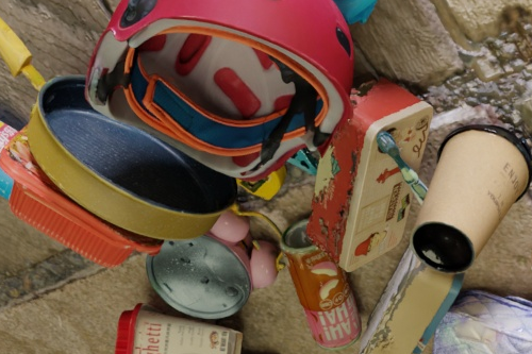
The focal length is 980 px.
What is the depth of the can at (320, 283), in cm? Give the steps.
Endpoints: (298, 220), (346, 346)
Physical span ≈ 14.3 cm
Span in the image = √((346 - 298)² + (346 - 220)²) = 135 px
Distance = focal length × physical span / span in the image = 980 × 14.3 / 135 = 103.8 cm
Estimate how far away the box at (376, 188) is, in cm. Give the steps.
Endpoints: (391, 82), (346, 272)
Physical span ≈ 18.3 cm
Span in the image = √((391 - 346)² + (272 - 82)²) = 195 px
Distance = focal length × physical span / span in the image = 980 × 18.3 / 195 = 92.0 cm
